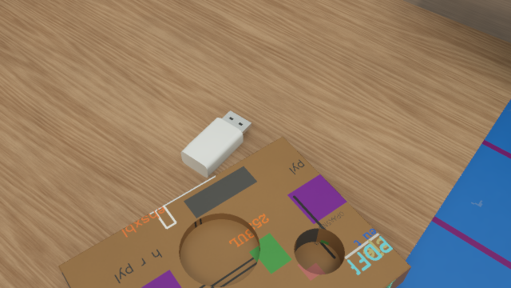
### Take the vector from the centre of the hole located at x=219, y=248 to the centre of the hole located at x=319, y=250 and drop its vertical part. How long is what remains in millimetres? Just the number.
41

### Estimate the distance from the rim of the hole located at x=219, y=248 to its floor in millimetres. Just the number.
5

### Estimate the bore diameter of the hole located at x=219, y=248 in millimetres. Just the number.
33

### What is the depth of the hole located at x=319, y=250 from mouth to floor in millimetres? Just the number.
12

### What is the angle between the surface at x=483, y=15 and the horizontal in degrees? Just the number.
90

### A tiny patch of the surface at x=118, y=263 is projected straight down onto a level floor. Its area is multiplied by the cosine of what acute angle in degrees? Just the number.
0

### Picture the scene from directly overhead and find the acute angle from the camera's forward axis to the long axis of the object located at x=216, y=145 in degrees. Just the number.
36

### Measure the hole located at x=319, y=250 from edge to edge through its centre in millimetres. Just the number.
21

